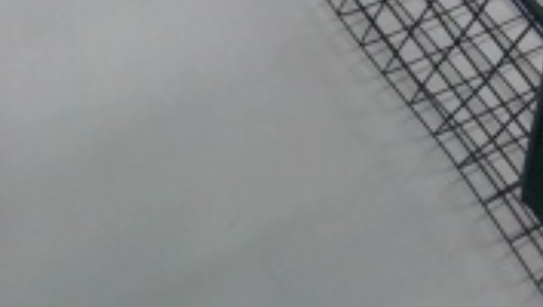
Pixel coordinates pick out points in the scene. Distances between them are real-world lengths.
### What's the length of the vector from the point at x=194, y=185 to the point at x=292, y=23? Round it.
About 0.07m.

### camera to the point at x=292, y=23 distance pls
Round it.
About 0.24m.

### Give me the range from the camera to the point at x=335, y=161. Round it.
About 0.22m.

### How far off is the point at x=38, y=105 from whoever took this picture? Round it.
About 0.21m.

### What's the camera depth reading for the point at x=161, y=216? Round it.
About 0.20m.

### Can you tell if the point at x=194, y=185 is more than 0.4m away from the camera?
No.

